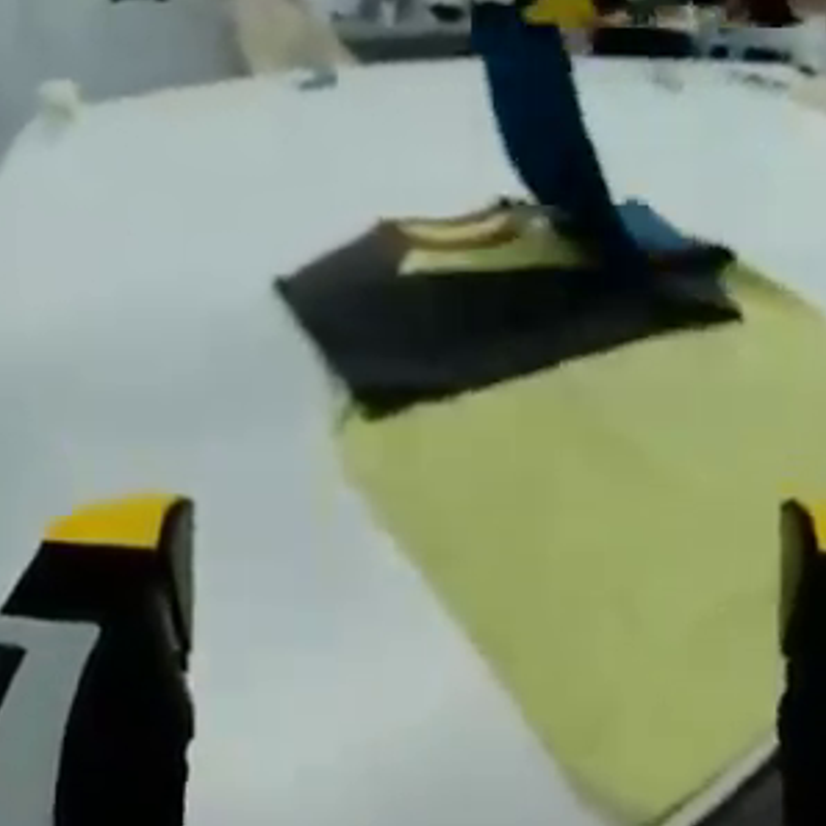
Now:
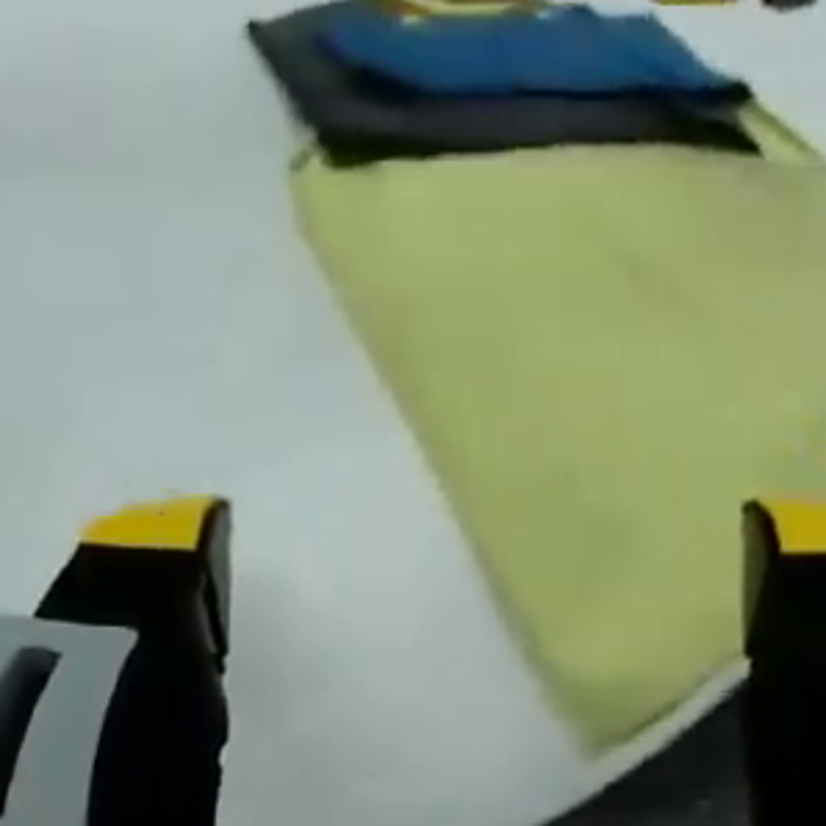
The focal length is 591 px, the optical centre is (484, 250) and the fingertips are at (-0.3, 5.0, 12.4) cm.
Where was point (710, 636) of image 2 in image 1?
[736, 728]
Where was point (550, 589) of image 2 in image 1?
[583, 723]
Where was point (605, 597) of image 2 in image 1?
[631, 722]
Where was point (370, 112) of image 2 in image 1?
[396, 364]
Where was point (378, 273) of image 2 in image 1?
[419, 510]
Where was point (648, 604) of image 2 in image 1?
[669, 721]
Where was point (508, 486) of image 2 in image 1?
[541, 657]
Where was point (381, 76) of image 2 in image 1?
[400, 324]
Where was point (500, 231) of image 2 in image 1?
[518, 455]
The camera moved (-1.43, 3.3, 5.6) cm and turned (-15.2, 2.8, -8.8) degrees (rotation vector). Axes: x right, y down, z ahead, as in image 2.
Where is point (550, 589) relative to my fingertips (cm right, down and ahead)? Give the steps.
In image 1: (583, 723)
Lens distortion: too large to triangulate
Depth ≈ 14.5 cm
Right of the camera ≈ 1.8 cm
Down from the camera ≈ 9.5 cm
From the fingertips = (right, down, depth) - fingertips = (1.8, 9.5, 14.5) - (-0.3, 5.0, 12.4) = (2.1, 4.5, 2.1) cm
If I closed now, would that point be between the fingertips? no
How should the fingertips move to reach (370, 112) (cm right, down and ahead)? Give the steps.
In image 1: (396, 364)
Lens distortion: too large to triangulate
Depth ≈ 28.2 cm
Right of the camera ≈ -5.7 cm
Down from the camera ≈ -6.8 cm
From the fingertips = (right, down, depth) - fingertips = (-5.7, -6.8, 28.2) - (-0.3, 5.0, 12.4) = (-5.4, -11.8, 15.8) cm
If I closed now, would that point be between the fingertips? no
